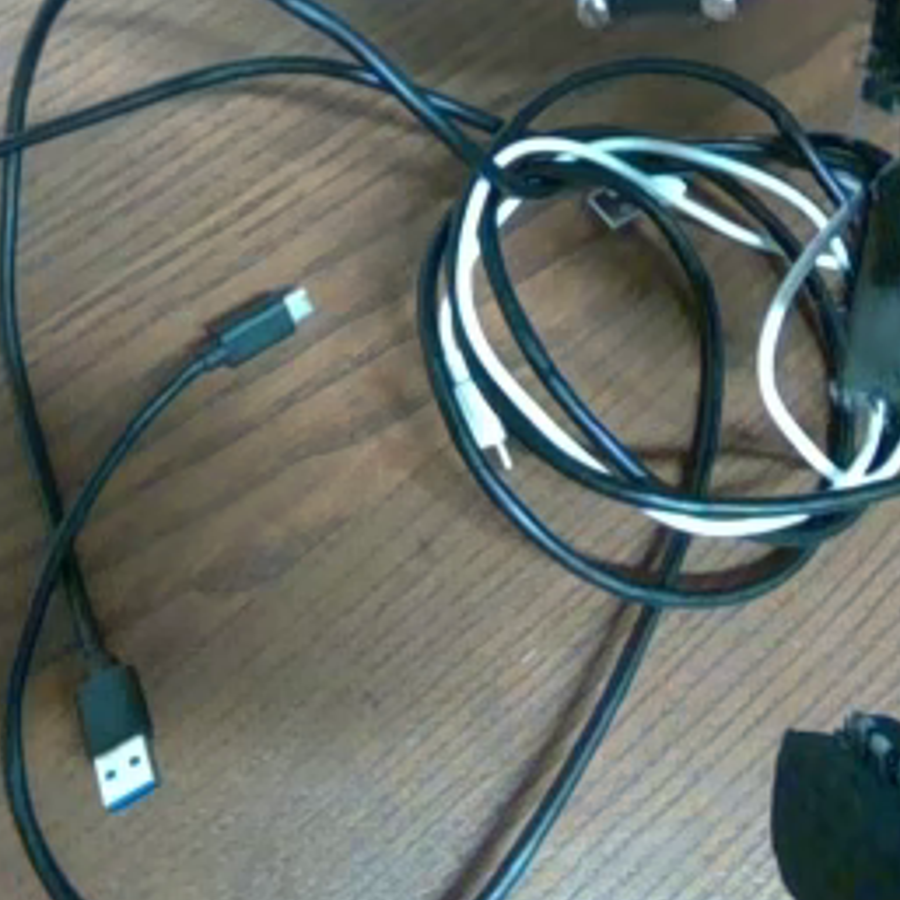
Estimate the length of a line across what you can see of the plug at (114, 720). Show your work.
Real span ~ 2.9 cm
Endpoints: (102, 670), (134, 799)
Apparent span = sqrt((134 - 102)**2 + (799 - 670)**2) = 133 px
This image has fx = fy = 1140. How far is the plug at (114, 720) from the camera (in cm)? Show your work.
Distance = focal length * real span / apparent span = 1140 * 2.9 / 133 = 24.9 cm
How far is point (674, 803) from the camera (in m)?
0.25
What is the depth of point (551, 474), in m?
0.28
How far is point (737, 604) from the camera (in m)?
0.27
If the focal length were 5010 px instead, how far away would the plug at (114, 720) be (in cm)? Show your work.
Distance = focal length * real span / apparent span = 5010 * 2.9 / 133 = 109.2 cm
